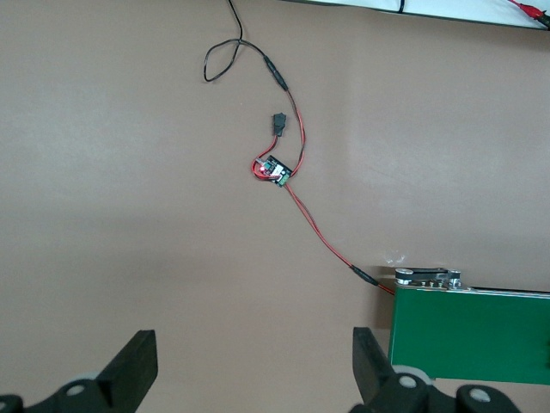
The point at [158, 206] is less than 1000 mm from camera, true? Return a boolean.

true

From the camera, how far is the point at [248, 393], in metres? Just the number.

0.618

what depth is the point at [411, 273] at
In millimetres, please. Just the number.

544

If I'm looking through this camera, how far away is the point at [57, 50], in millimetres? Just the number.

560

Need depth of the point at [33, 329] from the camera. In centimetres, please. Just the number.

59.8

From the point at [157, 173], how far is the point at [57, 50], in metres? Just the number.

0.265

